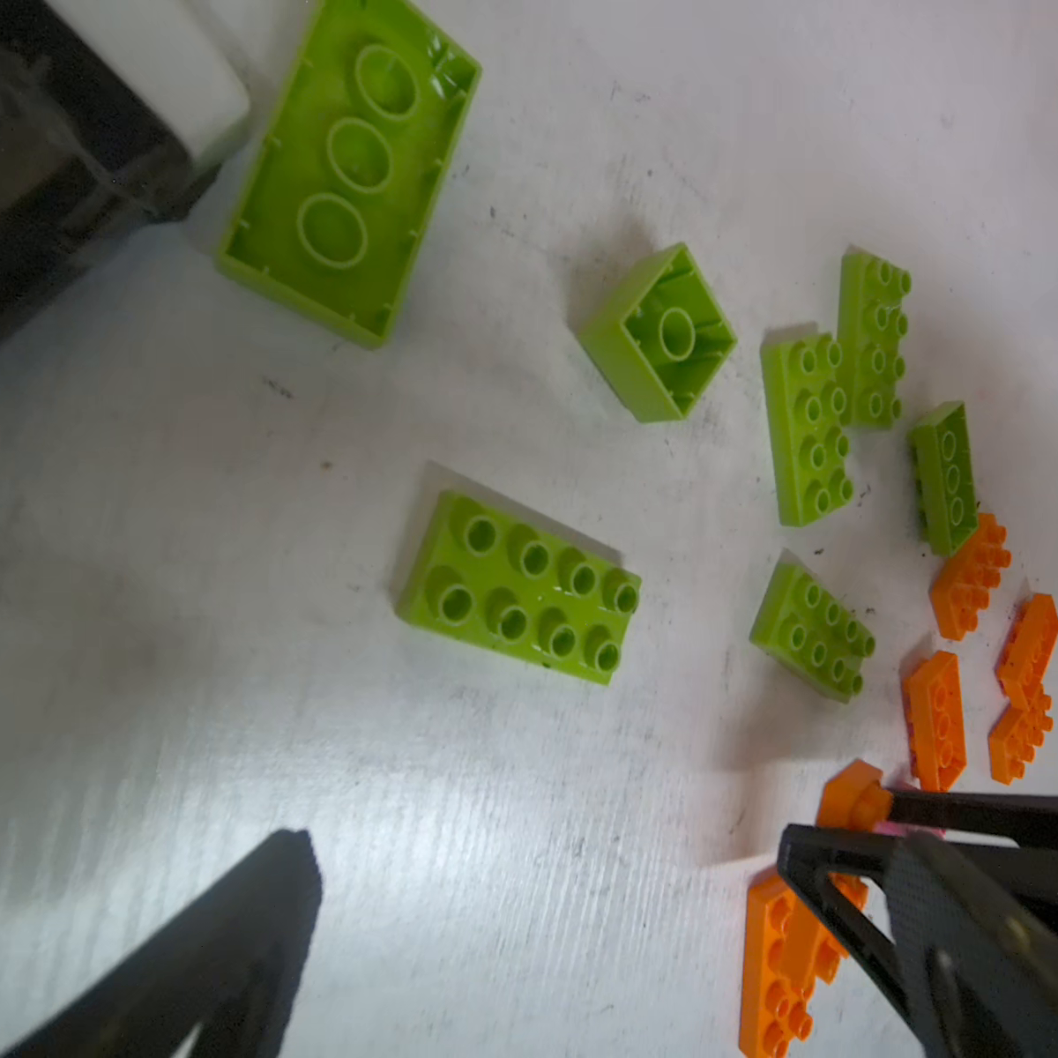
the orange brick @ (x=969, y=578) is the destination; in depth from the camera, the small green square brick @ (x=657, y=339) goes farther
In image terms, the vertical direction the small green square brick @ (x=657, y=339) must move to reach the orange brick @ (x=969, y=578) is down.
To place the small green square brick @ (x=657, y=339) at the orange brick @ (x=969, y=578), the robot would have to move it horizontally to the right in the image.
